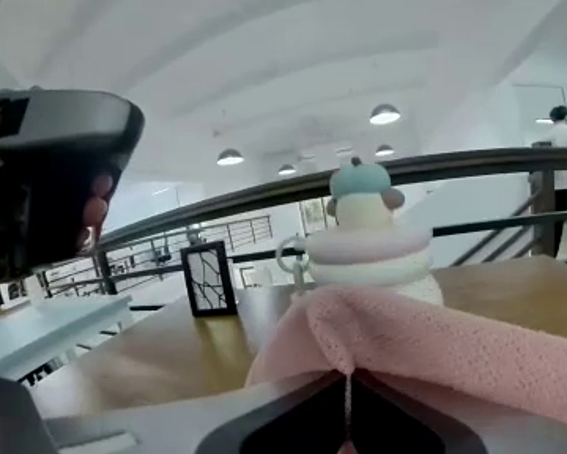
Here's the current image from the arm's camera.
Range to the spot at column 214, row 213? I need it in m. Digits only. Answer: 0.91
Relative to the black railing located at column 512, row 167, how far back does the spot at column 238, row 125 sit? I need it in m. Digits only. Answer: 5.33
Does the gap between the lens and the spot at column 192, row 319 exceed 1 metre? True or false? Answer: False
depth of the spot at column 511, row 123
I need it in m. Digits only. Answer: 2.07
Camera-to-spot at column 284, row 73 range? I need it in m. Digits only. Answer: 4.15
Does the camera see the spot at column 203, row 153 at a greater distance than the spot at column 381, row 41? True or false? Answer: True
